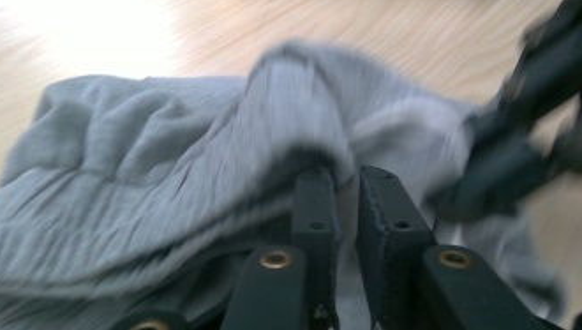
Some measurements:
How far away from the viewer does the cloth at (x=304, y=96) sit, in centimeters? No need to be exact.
roughly 13 centimeters
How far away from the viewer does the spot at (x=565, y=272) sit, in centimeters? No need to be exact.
roughly 20 centimeters
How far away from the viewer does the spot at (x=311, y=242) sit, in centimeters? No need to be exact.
roughly 8 centimeters
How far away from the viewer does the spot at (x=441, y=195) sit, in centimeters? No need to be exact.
roughly 12 centimeters
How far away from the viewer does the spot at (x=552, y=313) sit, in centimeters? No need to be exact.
roughly 18 centimeters
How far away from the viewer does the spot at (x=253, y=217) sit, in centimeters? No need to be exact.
roughly 13 centimeters
